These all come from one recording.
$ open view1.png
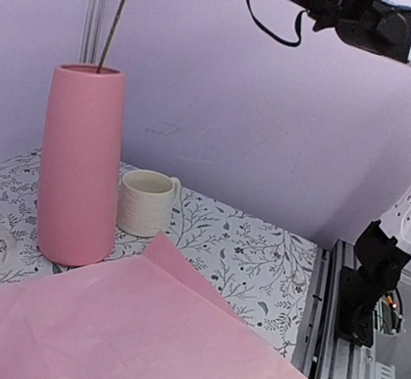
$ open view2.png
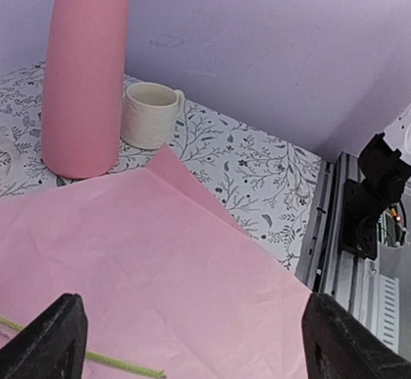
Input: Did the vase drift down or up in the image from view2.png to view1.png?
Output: down
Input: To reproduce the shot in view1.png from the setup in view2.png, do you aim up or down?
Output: up
